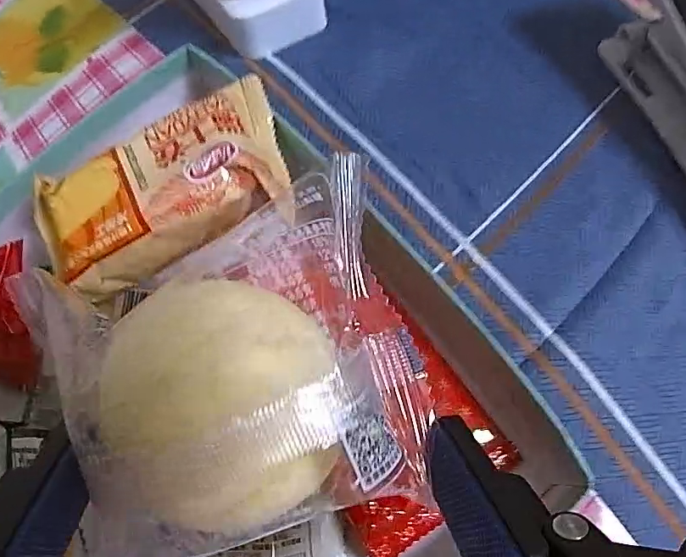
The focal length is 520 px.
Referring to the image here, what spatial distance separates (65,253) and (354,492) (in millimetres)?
116

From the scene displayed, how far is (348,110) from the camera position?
224mm

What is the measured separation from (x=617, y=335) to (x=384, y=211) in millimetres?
106

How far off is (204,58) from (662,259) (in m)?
0.211

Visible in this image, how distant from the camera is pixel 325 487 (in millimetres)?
105

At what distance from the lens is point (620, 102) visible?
8.58 inches

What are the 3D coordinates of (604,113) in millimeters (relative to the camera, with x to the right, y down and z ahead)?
(126, -76, 216)

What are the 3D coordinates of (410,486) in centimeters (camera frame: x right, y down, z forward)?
(1.7, 4.7, 11.3)

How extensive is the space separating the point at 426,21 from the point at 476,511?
0.230 meters

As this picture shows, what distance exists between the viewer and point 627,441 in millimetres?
169

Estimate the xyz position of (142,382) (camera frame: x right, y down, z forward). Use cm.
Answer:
(-3.9, 2.1, 9.7)

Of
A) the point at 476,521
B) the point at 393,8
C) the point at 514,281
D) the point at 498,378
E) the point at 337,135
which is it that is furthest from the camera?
the point at 393,8

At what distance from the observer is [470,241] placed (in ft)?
0.656

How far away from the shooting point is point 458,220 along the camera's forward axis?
203mm

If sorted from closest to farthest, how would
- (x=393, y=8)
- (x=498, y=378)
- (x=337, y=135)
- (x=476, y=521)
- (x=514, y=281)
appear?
(x=476, y=521), (x=498, y=378), (x=514, y=281), (x=337, y=135), (x=393, y=8)

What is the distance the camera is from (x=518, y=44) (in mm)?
232

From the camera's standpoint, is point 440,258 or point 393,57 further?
point 393,57

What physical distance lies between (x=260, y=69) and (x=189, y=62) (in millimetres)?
38

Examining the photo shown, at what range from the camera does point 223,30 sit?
24.3cm

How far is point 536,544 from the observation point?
0.236ft

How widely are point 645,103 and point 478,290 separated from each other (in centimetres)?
13.3

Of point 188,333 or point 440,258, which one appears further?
point 440,258

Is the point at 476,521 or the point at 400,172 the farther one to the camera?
the point at 400,172
